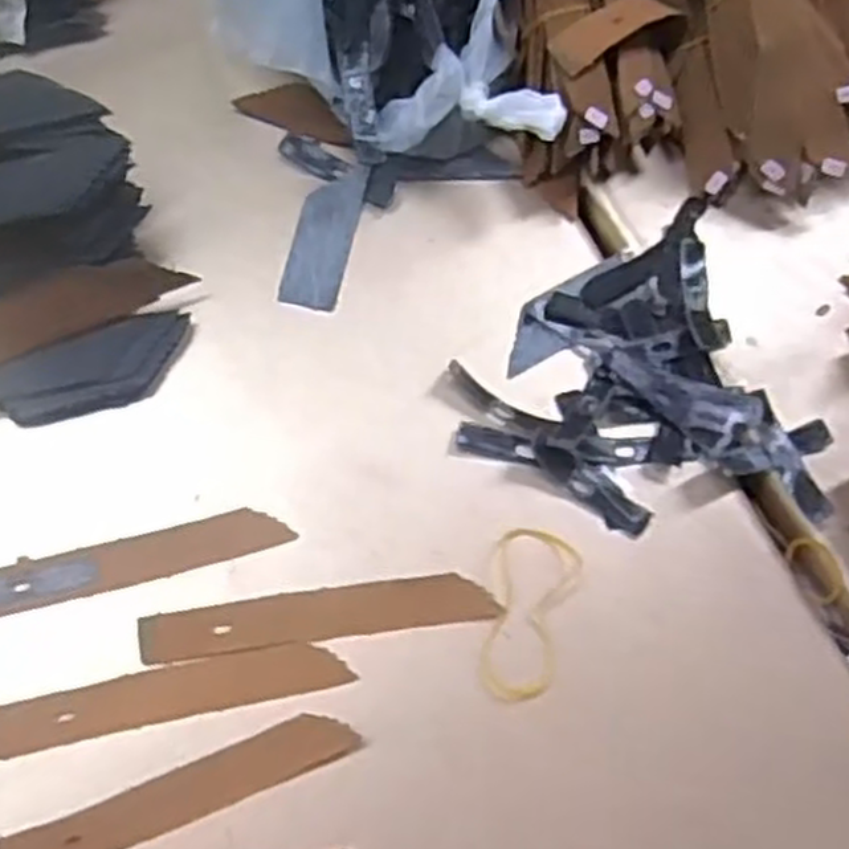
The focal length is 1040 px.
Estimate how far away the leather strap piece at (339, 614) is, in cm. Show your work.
Endpoints: (138, 642), (491, 593)
Physical size ~ 12.4 cm
Size in pixels = sqrt((491 - 138)**2 + (642 - 593)**2) = 356 px
Distance from the camera = focal length * physical size / size in pixels = 1040 * 12.4 / 356 = 36.2 cm
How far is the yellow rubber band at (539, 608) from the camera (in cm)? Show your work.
Endpoints: (539, 529), (518, 703)
Physical size ~ 6.1 cm
Size in pixels = sqrt((539 - 518)**2 + (703 - 529)**2) = 175 px
Distance from the camera = focal length * physical size / size in pixels = 1040 * 6.1 / 175 = 36.3 cm
